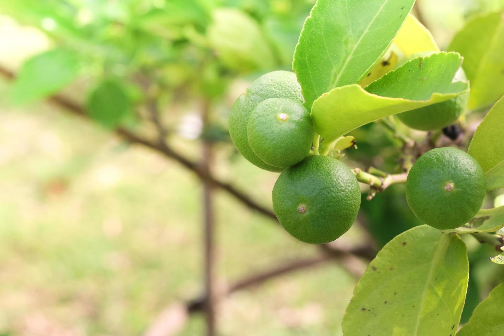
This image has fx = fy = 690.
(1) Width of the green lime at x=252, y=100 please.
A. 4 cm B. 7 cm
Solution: A
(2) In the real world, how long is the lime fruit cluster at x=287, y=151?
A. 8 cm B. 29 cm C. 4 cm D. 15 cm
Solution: A
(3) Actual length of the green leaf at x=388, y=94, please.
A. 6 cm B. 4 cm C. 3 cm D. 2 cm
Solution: A
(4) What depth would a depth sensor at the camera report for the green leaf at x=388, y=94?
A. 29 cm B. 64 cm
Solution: A
